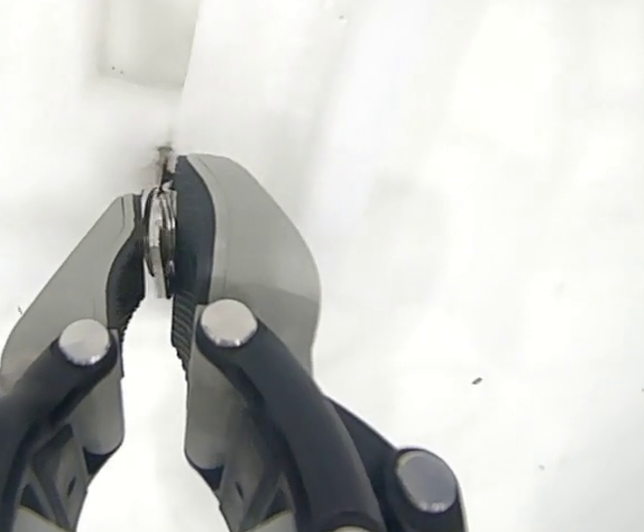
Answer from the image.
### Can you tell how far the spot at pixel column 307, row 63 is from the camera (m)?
Around 0.149 m.

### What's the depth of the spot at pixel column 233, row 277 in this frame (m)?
It's 0.096 m away.

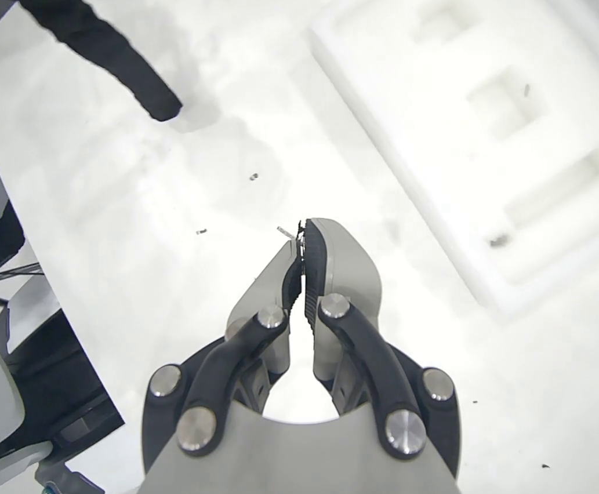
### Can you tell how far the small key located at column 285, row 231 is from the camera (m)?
Around 0.275 m.

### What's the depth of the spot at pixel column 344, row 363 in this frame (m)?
It's 0.081 m away.

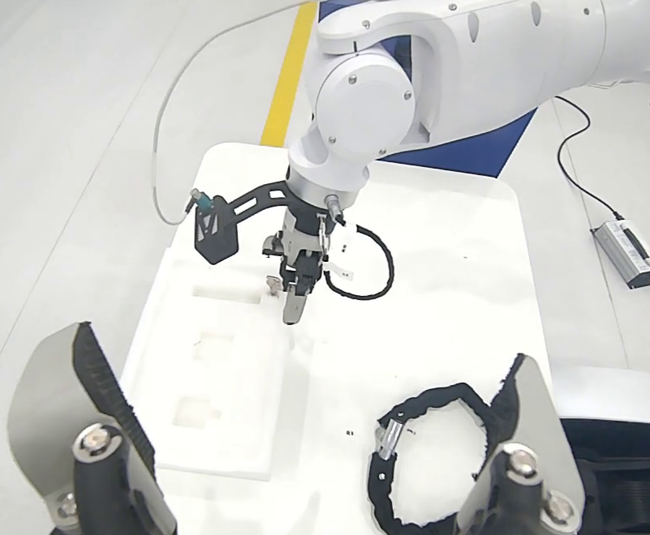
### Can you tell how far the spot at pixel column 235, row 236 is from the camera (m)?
Around 0.389 m.

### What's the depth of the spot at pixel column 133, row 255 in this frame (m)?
It's 1.346 m away.

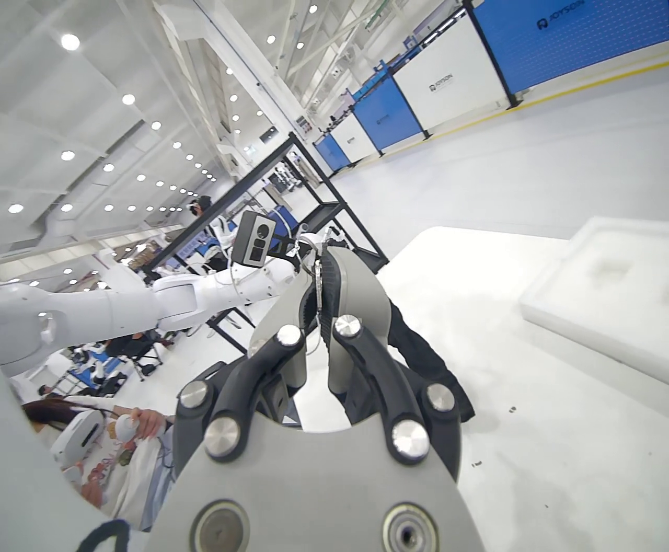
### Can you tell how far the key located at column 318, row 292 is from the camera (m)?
Around 0.113 m.

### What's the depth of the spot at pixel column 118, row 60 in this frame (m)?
It's 3.264 m away.

